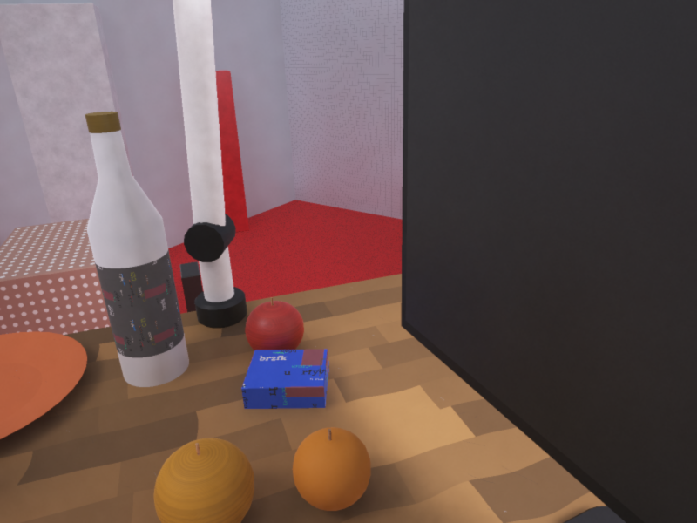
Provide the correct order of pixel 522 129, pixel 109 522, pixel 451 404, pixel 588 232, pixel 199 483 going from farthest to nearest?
pixel 451 404 > pixel 109 522 > pixel 199 483 > pixel 522 129 > pixel 588 232

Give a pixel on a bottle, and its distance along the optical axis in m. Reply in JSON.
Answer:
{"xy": [133, 264], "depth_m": 0.532}

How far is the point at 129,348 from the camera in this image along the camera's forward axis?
57.0 centimetres

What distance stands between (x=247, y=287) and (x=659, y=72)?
2.812 m

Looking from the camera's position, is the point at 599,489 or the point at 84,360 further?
the point at 84,360

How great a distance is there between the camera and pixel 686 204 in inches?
8.91

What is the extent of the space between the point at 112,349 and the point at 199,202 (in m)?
0.224

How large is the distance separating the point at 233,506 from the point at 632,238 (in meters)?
0.324

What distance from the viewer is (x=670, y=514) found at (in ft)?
0.873

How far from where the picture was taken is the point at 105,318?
1643mm

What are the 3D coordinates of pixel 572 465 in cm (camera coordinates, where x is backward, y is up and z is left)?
(-32.5, -12.9, -14.3)

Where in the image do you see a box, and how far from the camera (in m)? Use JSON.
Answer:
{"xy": [287, 379], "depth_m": 0.547}

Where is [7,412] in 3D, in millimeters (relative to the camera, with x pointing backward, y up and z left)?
(-550, -163, 367)

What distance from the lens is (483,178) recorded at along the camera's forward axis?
0.348 metres

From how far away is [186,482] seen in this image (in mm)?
375

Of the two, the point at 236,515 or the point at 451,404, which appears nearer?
the point at 236,515

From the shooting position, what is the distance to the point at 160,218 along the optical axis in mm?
555

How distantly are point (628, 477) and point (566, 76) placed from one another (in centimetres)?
22.3

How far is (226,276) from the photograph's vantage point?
2.286 feet
